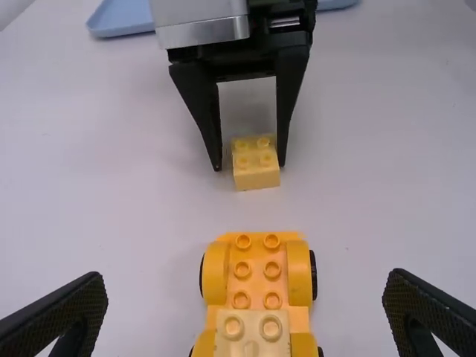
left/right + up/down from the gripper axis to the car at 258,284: 7 millimeters to the right; 42 millimeters down.
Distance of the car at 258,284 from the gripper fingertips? 60 millimeters.
